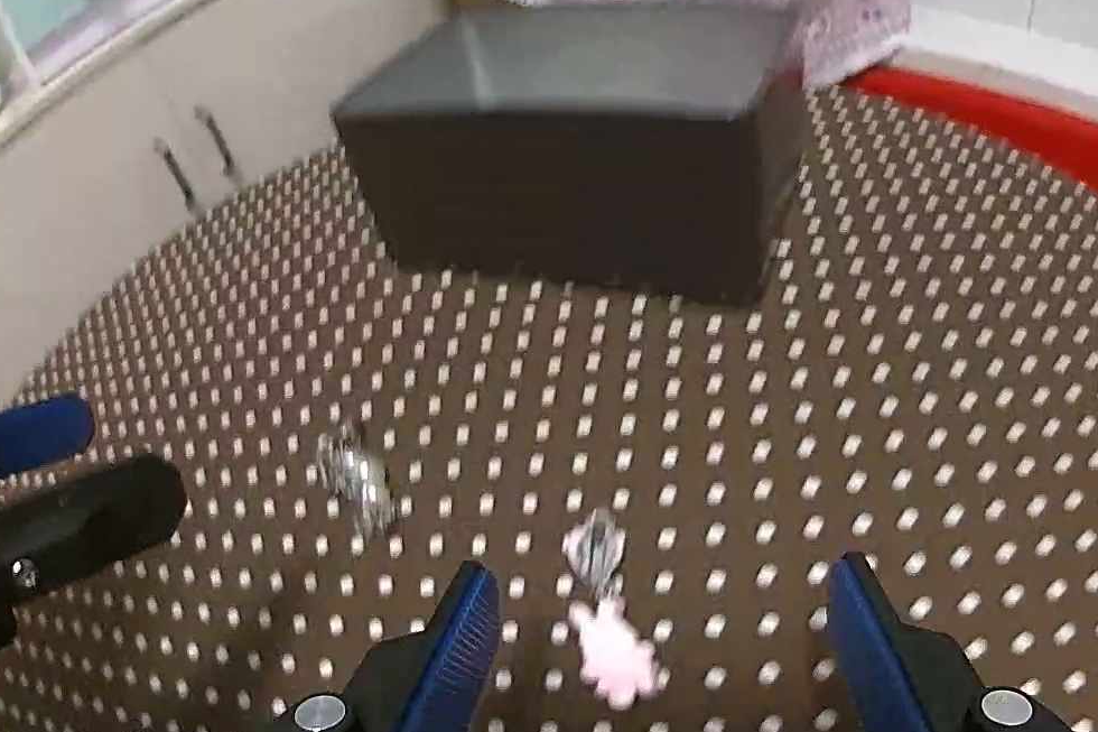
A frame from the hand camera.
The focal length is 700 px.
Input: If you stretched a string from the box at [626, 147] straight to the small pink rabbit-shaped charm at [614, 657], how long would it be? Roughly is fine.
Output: 0.13 metres
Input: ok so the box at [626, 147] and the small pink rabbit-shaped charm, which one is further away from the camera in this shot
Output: The box
